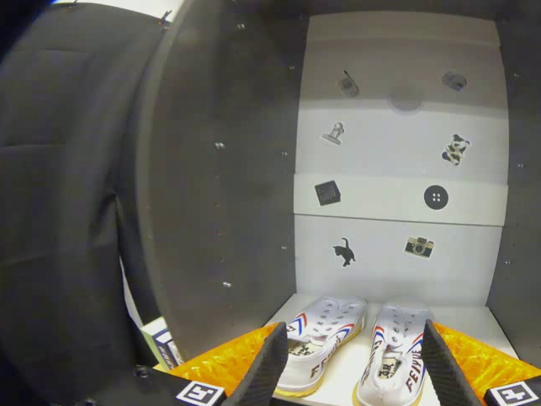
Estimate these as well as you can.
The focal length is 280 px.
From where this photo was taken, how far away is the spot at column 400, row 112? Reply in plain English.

Looking through the camera, the spot at column 400, row 112 is about 37.9 cm away.

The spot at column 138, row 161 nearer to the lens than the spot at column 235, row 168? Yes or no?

Yes.

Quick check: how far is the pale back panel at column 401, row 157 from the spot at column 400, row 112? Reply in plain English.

The segment joining the pale back panel at column 401, row 157 and the spot at column 400, row 112 has a length of 8.7 cm.

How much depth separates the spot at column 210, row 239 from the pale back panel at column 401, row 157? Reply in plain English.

Depth-wise, the pale back panel at column 401, row 157 exceeds the spot at column 210, row 239 by 11.4 cm.

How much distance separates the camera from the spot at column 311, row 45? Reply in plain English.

From where the picture was taken, the spot at column 311, row 45 is about 43.6 cm away.

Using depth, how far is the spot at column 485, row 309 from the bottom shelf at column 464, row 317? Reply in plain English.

The distance from the spot at column 485, row 309 to the bottom shelf at column 464, row 317 is 5.4 cm.

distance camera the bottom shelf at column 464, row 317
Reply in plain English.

From the lens, the bottom shelf at column 464, row 317 is about 30.1 cm away.

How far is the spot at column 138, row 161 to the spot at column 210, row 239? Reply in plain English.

The segment joining the spot at column 138, row 161 and the spot at column 210, row 239 has a length of 11.5 cm.

